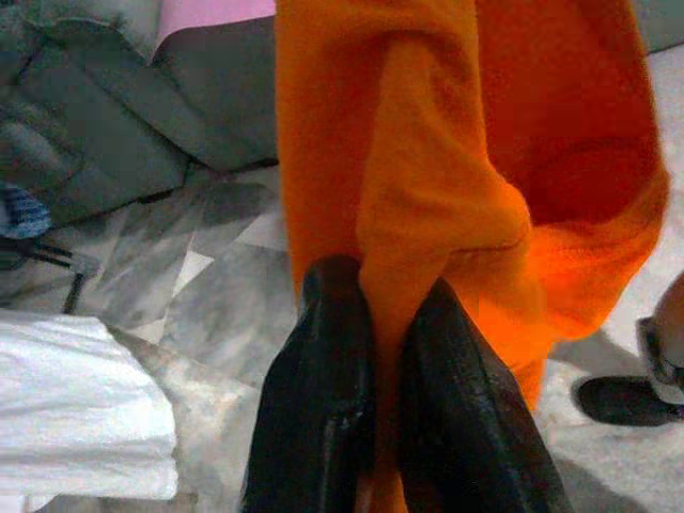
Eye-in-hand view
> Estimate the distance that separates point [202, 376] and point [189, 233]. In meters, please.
roughly 0.396 meters
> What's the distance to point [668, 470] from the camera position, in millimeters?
Approximately 558 millimeters.
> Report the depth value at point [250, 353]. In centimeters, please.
88.8 centimeters, roughly.
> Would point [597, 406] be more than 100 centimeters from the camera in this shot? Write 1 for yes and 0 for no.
0
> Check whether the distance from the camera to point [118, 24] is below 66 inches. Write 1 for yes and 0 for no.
1
